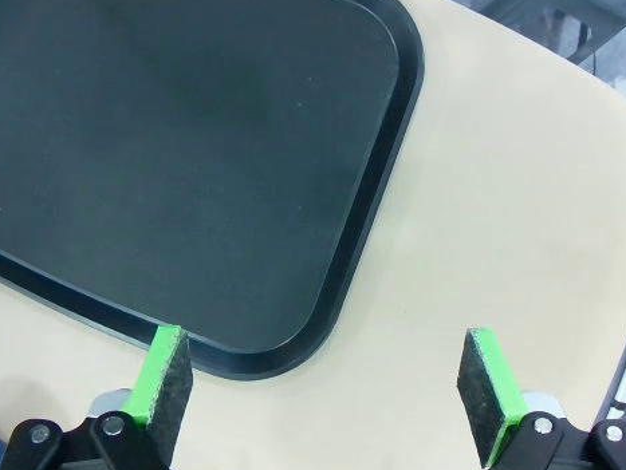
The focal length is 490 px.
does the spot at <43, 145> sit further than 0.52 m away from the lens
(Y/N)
N

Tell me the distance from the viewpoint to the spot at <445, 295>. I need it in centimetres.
32.0 cm

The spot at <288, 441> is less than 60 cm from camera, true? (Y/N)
Y

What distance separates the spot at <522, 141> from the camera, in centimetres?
31.8 cm

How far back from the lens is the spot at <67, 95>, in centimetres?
28.8 cm

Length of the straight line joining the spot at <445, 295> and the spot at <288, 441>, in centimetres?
14.8 cm

